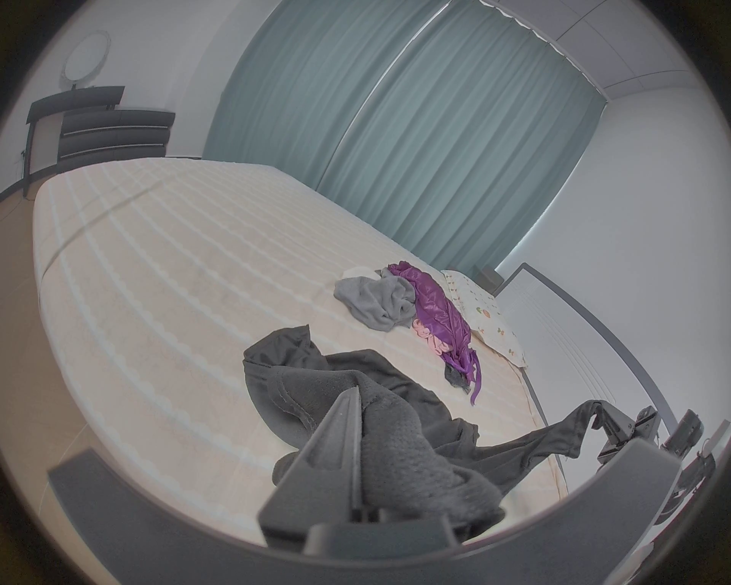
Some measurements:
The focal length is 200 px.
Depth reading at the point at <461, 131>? The camera is 44.3in from the point at <461, 131>.
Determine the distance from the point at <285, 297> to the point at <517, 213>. Roughly 72.0in in a straight line.
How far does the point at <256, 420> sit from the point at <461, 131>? I'd say 73.3in.
